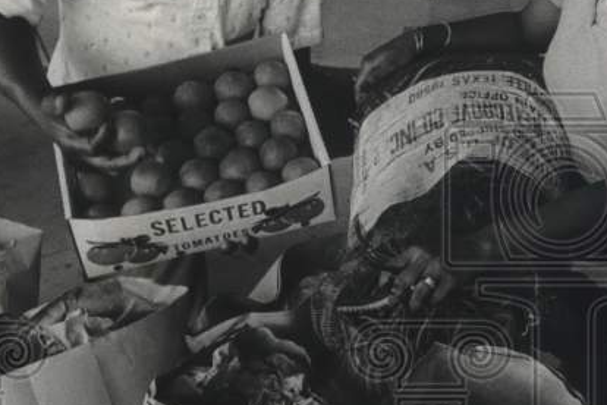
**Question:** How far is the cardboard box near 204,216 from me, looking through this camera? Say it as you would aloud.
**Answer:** Two hundred twelve centimetres.

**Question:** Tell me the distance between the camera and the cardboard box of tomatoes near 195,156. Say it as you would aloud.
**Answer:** Two hundred twenty-three centimetres.

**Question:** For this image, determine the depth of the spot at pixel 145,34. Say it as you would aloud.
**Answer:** Two hundred forty-two centimetres.

